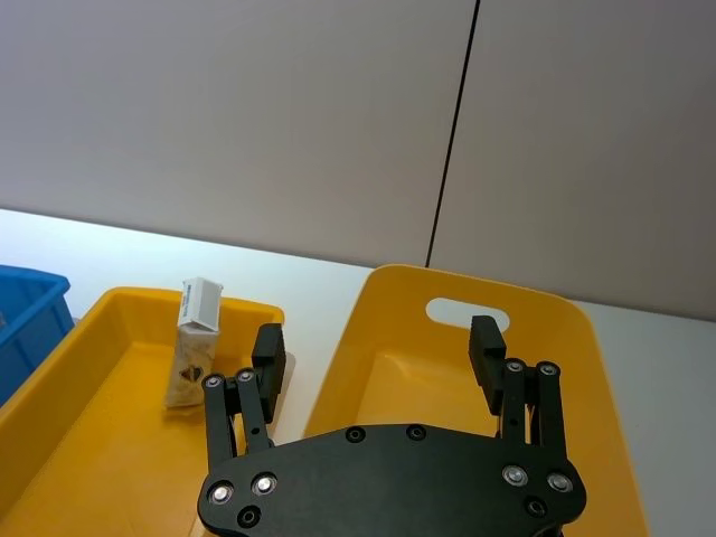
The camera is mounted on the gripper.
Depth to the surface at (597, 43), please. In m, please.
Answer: 0.402 m
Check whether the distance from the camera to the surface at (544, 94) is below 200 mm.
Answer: no
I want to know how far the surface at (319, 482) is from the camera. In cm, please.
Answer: 10.8 cm
